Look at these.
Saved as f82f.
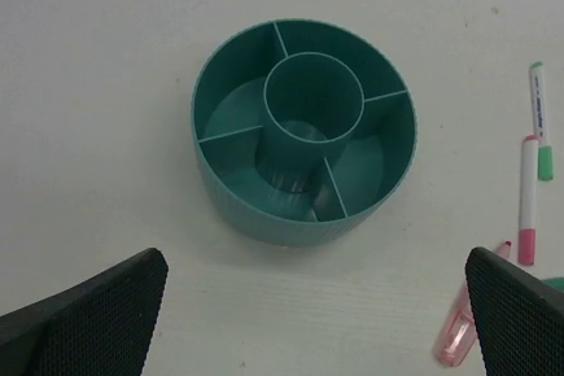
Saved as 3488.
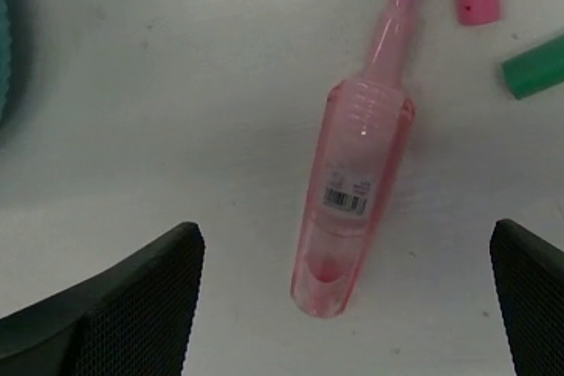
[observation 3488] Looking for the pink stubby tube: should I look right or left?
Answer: right
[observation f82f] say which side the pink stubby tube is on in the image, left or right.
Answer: right
